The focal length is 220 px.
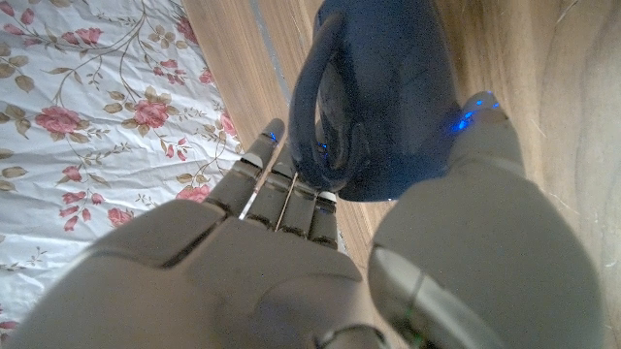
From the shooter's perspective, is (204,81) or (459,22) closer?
(459,22)

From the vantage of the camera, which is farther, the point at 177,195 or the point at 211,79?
the point at 211,79

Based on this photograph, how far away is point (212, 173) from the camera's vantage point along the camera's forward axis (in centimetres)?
48.7

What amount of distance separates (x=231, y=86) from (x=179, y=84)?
0.120 meters

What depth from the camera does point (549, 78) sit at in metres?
0.132

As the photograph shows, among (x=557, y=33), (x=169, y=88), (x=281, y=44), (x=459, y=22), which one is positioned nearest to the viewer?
(x=557, y=33)

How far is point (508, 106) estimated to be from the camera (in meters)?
0.150

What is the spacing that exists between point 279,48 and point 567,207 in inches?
12.56

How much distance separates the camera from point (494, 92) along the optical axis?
0.500 ft

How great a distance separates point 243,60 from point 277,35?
11.1 centimetres

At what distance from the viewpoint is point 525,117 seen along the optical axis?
0.146 m

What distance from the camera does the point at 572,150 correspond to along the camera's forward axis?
136 millimetres

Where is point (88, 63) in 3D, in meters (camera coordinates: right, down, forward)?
(-0.394, -0.192, 0.381)

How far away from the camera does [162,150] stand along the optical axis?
43.8cm

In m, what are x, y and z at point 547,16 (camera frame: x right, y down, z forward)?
(0.133, -0.087, 0.124)

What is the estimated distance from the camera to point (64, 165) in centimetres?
35.3

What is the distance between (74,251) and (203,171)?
231mm

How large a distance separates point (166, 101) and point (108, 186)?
18.2 cm

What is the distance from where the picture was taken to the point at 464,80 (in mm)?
162

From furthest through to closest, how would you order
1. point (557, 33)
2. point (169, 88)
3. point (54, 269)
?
point (169, 88)
point (54, 269)
point (557, 33)

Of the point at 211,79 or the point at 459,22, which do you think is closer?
the point at 459,22

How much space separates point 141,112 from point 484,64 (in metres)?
0.528

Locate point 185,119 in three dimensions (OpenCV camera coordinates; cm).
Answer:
(-27.4, -12.3, 46.4)
